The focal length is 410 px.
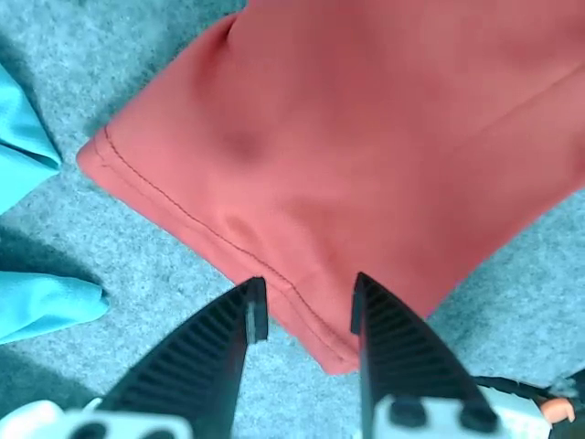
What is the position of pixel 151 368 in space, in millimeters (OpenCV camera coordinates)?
(-29, 33, 92)

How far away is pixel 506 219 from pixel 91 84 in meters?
0.189

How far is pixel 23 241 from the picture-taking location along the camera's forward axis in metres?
0.178

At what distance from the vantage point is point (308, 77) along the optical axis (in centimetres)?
16.3

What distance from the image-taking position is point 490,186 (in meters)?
0.190

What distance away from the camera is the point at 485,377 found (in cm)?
26.2

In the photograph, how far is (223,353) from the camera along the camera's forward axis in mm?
97

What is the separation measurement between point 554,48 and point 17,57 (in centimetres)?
19.7

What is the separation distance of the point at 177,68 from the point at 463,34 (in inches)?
4.21

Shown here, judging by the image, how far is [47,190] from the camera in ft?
0.549

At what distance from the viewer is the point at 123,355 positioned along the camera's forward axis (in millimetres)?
230

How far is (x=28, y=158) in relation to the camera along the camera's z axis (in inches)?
5.94

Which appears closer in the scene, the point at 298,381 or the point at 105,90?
the point at 105,90

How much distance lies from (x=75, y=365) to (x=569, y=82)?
0.884 ft

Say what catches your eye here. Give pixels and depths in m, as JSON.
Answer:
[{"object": "teal cloth", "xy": [23, 155], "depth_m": 0.149}]

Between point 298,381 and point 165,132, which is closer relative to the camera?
point 165,132

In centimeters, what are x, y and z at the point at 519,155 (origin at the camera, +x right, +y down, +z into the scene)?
(10.3, -2.6, 18.2)
